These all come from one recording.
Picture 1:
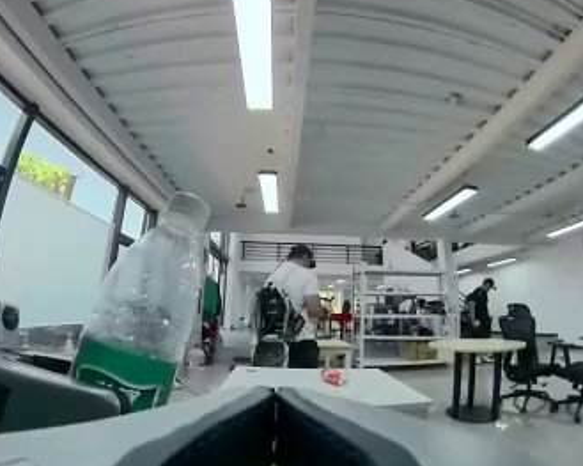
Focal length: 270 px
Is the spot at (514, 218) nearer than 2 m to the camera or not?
No.
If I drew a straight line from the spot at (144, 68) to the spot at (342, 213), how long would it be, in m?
Around 3.85 m.
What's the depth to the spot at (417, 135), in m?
Around 2.63 m.
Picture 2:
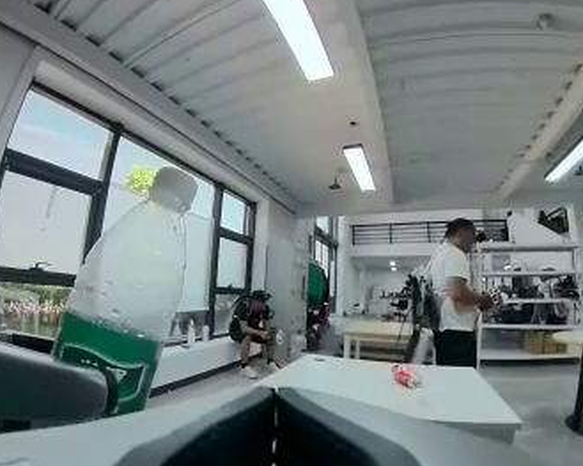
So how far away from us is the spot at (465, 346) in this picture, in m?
Around 1.41 m.
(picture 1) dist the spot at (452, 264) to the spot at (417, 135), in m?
Around 3.11 m.
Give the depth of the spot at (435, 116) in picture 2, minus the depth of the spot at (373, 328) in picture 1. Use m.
-2.17 m.
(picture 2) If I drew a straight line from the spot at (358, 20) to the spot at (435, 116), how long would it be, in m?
Around 1.51 m.
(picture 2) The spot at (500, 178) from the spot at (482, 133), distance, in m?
Around 1.42 m.
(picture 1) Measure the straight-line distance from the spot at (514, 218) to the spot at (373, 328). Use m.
Around 3.27 m.
